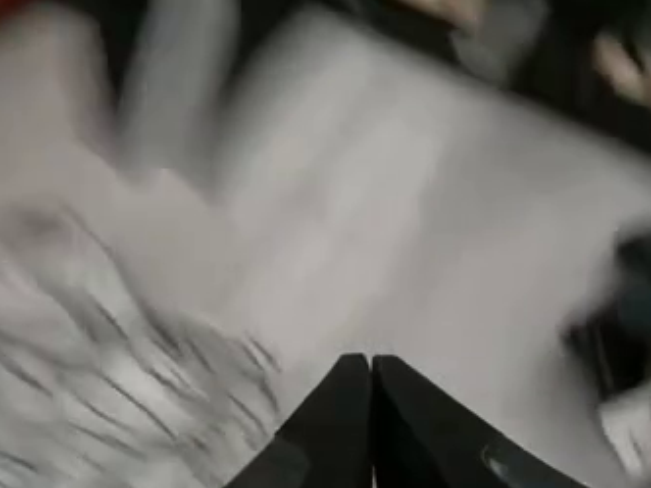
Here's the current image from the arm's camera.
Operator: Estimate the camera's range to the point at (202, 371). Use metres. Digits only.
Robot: 0.312
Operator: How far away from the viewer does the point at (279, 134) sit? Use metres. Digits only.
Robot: 0.455
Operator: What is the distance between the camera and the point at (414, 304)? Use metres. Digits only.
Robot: 0.371
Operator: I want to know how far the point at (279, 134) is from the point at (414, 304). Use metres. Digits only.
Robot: 0.164
